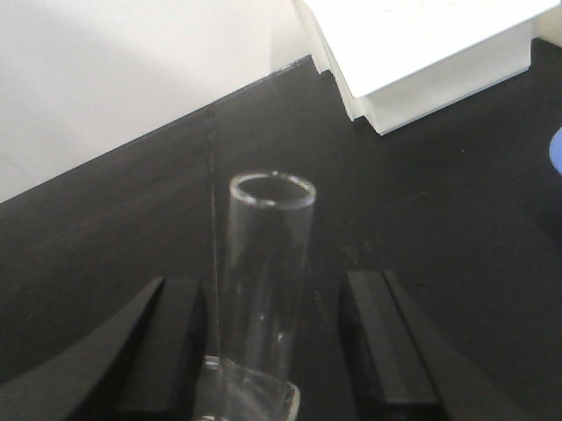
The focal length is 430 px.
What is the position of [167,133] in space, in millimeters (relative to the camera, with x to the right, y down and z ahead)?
(-155, -88, 625)

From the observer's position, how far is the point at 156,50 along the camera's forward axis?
567 millimetres

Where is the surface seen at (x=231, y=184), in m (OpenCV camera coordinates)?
(-0.043, -0.010, 0.434)

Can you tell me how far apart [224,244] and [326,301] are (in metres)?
0.121

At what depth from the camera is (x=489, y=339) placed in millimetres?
211

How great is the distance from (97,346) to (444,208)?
0.836ft

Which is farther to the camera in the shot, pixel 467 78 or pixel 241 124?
pixel 241 124

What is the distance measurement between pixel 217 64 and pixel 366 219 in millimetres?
366

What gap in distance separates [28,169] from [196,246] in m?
0.398

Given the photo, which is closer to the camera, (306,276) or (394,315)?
(394,315)

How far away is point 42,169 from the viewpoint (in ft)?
2.098

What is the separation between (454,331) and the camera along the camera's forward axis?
222 millimetres

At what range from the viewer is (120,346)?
7.7 centimetres

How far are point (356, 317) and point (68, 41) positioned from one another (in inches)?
22.73

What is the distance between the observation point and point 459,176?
0.303 meters

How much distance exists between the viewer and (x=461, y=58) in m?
0.325

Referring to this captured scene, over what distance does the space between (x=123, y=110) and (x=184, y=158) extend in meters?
0.143

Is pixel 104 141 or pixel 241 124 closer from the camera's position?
pixel 241 124

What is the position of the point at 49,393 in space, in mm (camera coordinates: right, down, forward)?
(-33, 29, 64)

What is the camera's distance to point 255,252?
0.513ft

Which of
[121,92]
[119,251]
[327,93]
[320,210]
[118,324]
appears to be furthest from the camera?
[121,92]

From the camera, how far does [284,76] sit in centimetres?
59.3

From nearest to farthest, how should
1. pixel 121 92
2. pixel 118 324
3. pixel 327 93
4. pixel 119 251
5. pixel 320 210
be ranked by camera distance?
pixel 118 324
pixel 320 210
pixel 119 251
pixel 327 93
pixel 121 92
